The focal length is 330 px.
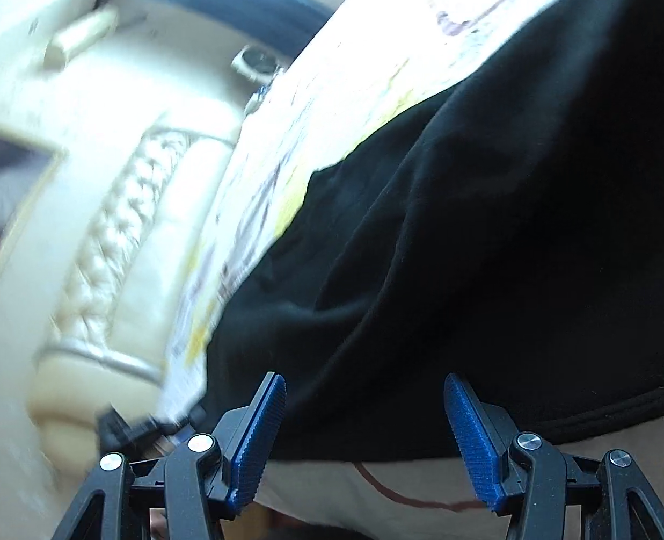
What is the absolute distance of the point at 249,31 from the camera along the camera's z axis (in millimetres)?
2338

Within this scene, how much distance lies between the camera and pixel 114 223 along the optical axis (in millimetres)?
1205

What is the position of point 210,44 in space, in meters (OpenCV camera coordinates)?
(-1.140, -2.035, 2.312)

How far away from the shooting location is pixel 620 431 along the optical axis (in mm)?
66

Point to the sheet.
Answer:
(469,505)

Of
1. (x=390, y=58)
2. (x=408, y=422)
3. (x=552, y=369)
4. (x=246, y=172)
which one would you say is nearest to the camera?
(x=552, y=369)

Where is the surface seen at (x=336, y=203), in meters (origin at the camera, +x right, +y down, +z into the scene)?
(0.003, -0.051, 0.248)

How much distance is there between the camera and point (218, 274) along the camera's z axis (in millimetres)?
709

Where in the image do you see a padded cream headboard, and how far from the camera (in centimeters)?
(110, 236), 116.7 centimeters

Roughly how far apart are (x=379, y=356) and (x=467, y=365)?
0.037 metres

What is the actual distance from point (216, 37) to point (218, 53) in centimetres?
26.9

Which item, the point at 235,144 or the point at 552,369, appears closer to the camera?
the point at 552,369

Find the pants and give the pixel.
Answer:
(523, 231)

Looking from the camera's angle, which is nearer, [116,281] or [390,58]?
[390,58]

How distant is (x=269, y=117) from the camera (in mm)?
1068

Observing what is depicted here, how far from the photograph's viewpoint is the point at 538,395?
89mm

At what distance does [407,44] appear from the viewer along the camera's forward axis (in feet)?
0.978

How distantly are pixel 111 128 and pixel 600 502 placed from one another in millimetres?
2335

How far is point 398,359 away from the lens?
141 mm

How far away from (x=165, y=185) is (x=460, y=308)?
155.8 centimetres
